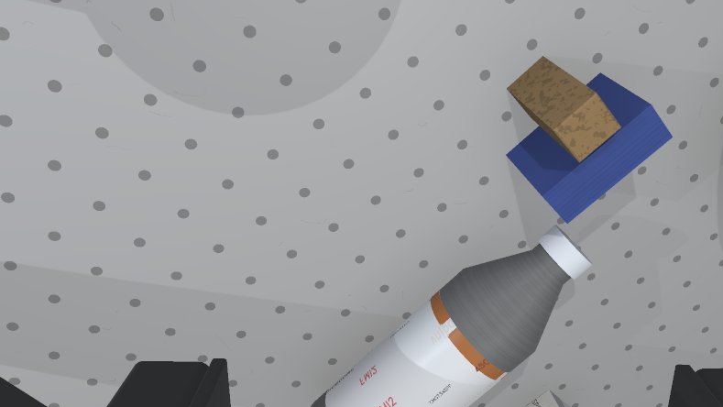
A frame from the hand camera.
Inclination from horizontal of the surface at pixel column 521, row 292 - 47 deg
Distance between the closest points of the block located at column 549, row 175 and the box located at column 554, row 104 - 0.8 cm
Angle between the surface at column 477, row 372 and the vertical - 82 deg
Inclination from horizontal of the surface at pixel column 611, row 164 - 0 deg
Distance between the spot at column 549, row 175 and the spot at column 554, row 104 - 4.0 cm
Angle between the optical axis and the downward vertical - 32 deg
